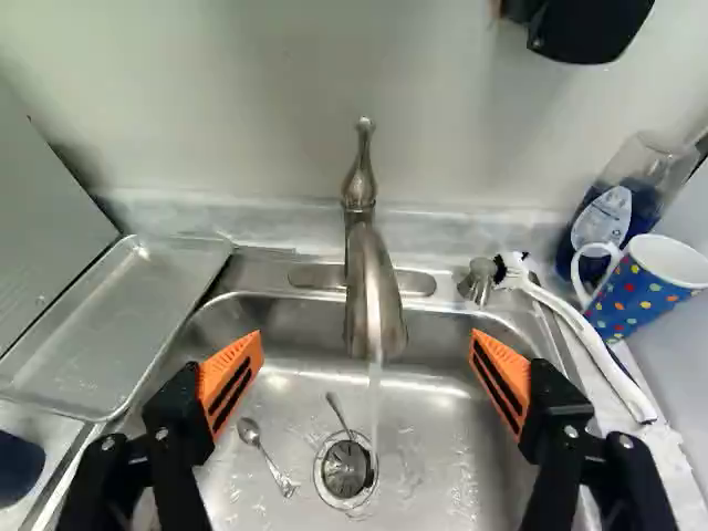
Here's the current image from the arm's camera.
Operator: Could you check which is nearer to the camera, pixel 175,426 or pixel 219,490?
a. pixel 219,490
b. pixel 175,426
Robot: b. pixel 175,426
Operator: Can you estimate how far pixel 454,366 is from pixel 576,111?
a. 43.8 centimetres
b. 65.3 centimetres
Robot: a. 43.8 centimetres
Operator: Which of pixel 450,272 and pixel 576,111 is at the front, depth-wise?
a. pixel 450,272
b. pixel 576,111
Robot: b. pixel 576,111
Operator: Depth to pixel 276,386, please.
a. 319.0 centimetres
b. 54.5 centimetres
c. 98.2 centimetres
d. 176.9 centimetres
Robot: b. 54.5 centimetres
Operator: Please tell me the depth of pixel 325,364 as seen from the camera.
a. 55.1 centimetres
b. 36.4 centimetres
c. 83.3 centimetres
Robot: a. 55.1 centimetres
Operator: In this picture, how far from the camera is pixel 454,366?
a. 25.9 centimetres
b. 50.8 centimetres
c. 13.2 centimetres
Robot: b. 50.8 centimetres
Operator: Next, the distance between pixel 219,490 and pixel 175,426.
a. 47.5 centimetres
b. 82.8 centimetres
Robot: a. 47.5 centimetres
